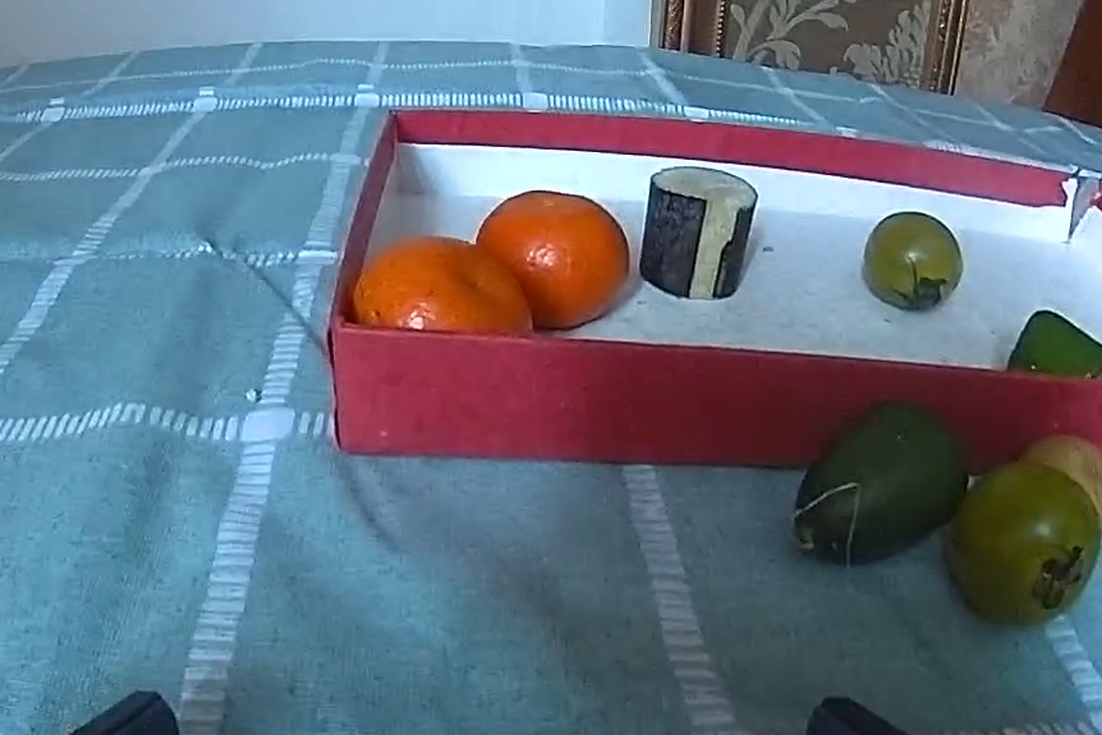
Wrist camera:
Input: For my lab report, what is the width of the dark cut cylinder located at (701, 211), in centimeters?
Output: 3 centimeters
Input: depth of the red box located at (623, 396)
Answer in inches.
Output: 8 inches
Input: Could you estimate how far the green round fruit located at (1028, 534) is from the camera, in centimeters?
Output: 17 centimeters
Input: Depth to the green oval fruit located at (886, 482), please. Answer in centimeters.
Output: 19 centimeters
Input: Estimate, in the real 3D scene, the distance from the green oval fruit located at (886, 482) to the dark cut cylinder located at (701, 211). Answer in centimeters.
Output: 12 centimeters
